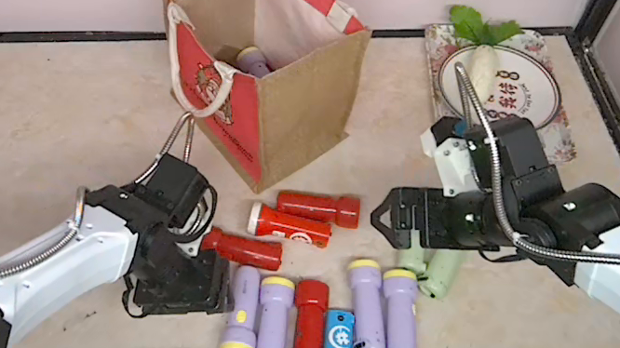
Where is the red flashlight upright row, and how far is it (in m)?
(312, 298), 0.886 m
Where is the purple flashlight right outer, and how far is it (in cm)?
(402, 286), 89.0 cm
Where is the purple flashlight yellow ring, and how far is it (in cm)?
(276, 292), 88.4 cm
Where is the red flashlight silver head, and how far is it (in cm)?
(263, 220), 94.8 cm
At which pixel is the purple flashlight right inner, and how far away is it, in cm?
(368, 306), 87.7 cm
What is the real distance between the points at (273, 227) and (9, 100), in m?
0.511
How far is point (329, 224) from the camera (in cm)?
97.8
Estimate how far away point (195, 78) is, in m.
1.041
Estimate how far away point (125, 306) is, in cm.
69.6
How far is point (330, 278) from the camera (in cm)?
94.2
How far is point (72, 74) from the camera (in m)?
1.184
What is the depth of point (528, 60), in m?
1.170
